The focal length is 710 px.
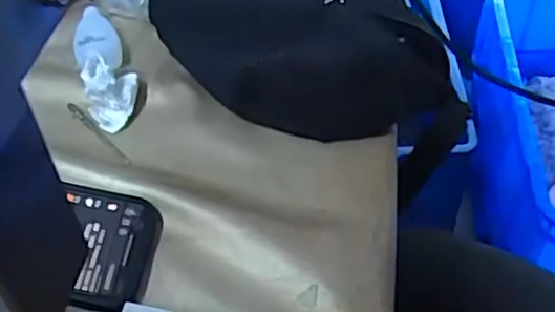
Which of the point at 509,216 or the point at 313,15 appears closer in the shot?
the point at 313,15

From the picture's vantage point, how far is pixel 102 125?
1.650 feet

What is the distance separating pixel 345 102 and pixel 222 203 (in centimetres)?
11.3

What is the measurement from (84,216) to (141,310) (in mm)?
100

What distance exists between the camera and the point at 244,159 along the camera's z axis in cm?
47.9

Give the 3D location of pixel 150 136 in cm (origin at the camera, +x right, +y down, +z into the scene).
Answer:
(-9.0, -1.4, 49.8)

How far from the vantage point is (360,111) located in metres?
0.494

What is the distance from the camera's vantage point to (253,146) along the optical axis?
488 millimetres

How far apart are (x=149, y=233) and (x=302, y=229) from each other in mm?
95

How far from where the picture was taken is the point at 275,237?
434 mm

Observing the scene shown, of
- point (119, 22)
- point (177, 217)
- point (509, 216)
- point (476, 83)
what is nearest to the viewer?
point (177, 217)

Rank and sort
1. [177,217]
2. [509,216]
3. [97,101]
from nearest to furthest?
[177,217] → [97,101] → [509,216]

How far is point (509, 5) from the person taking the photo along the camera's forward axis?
1.334 metres

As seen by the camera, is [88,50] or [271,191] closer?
[271,191]

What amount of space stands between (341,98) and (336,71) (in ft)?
0.066

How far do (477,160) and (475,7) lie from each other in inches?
15.37

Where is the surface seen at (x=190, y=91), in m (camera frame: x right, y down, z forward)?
(-0.065, -0.047, 0.521)

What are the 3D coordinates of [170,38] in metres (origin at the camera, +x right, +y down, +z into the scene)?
(-0.079, -0.086, 0.516)

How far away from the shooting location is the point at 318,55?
47.3 centimetres

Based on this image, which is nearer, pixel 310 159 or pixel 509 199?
pixel 310 159

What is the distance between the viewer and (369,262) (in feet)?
1.383

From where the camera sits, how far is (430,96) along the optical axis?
49.3 centimetres

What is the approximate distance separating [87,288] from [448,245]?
0.364 m
